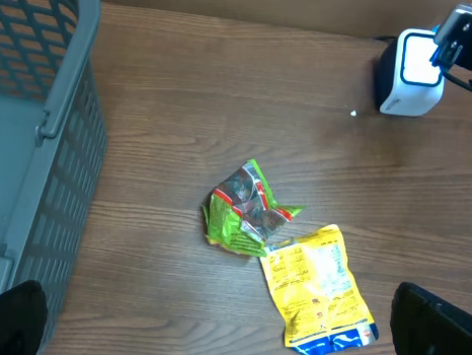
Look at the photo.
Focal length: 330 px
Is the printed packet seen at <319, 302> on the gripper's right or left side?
right
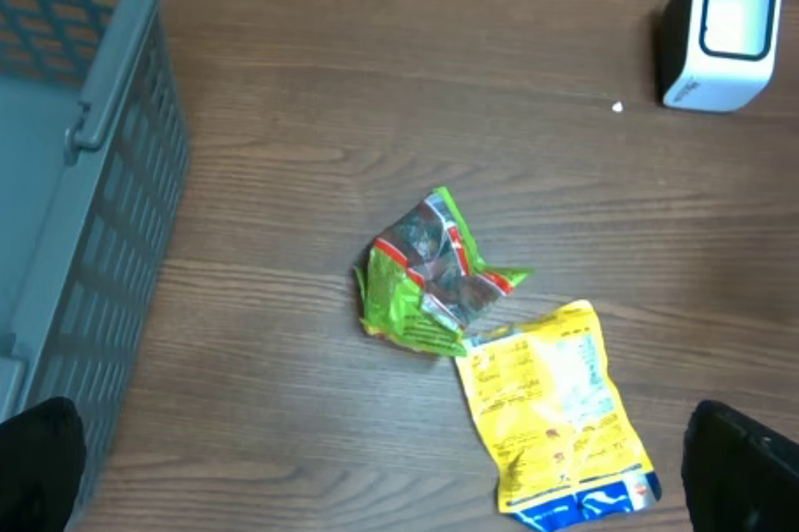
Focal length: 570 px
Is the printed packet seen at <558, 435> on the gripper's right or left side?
right
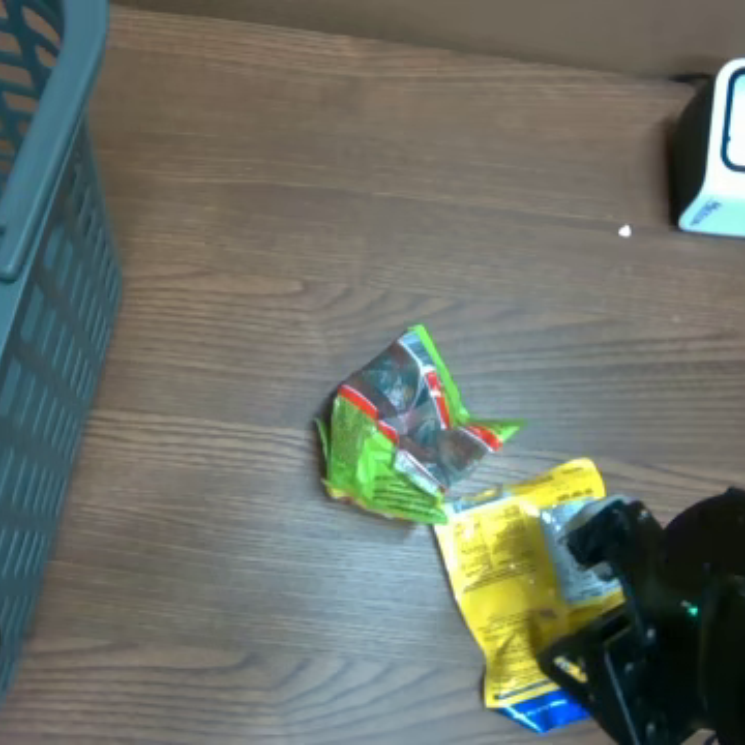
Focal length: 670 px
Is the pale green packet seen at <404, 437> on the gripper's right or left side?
right
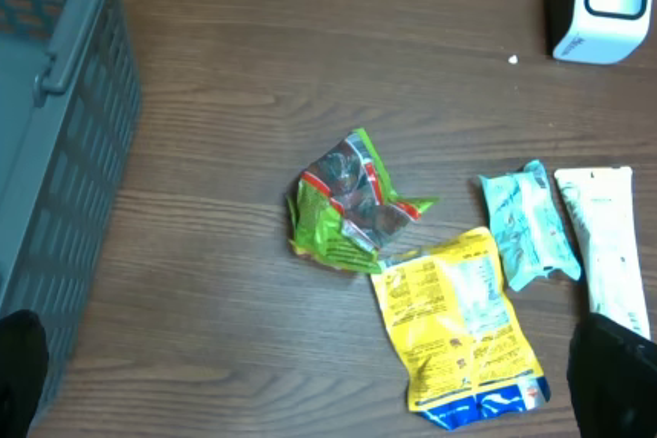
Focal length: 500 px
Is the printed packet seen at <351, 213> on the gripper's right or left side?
right
